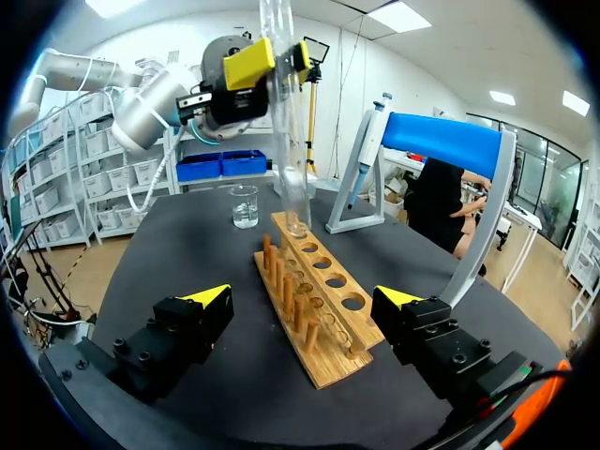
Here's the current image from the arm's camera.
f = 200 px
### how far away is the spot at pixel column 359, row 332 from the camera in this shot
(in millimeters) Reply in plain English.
The camera sees the spot at pixel column 359, row 332 at a depth of 131 mm.

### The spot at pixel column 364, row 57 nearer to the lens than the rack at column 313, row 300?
no

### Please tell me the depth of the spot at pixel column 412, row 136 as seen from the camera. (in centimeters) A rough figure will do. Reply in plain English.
The spot at pixel column 412, row 136 appears at a camera distance of 26 cm.

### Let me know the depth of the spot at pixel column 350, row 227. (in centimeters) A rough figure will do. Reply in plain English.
The spot at pixel column 350, row 227 sits 45 cm from the camera.

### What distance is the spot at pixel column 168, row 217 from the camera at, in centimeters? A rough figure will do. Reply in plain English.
Relative to the camera, the spot at pixel column 168, row 217 sits at a depth of 46 cm.

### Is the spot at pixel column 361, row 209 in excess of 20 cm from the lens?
yes

